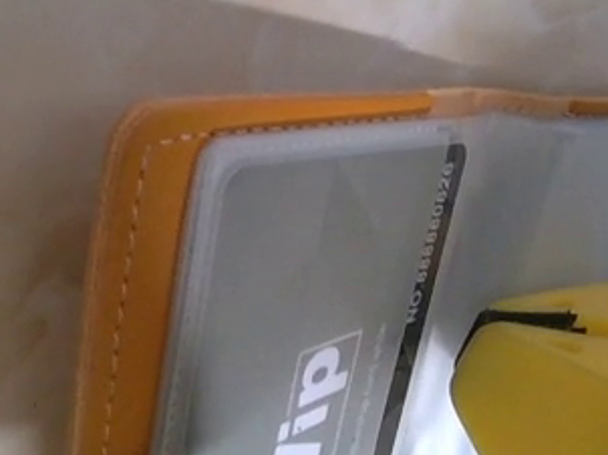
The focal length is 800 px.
Give me the depth of the point at (415,45). Tell me briefly. -> Somewhere near 12.4 centimeters.
Is the camera more than 5.4 centimeters away from the point at (81,202)? -> yes
The point at (290,331) is how far from the point at (538,19)? Tell me briefly. -> About 7.6 centimeters.
What distance is the point at (290,331) from the camera at? Tell me briefly. -> I'd estimate 10.7 centimeters.
the camera and the point at (210,294) more than 20 centimeters apart? -> no
which of the point at (538,19) and the point at (19,160) does the camera see from farther away
Tell me briefly. -> I'd go with the point at (538,19).
Camera distance of the point at (49,343)? Tell me briefly. -> Its depth is about 9.9 centimeters.
